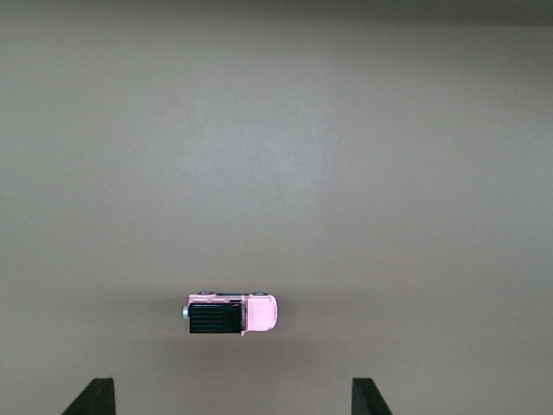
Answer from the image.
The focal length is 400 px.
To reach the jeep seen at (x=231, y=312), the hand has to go left.
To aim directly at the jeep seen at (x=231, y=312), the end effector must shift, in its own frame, down.
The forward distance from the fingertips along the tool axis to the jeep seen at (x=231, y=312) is 376 millimeters.
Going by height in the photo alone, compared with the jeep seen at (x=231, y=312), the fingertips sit lower.
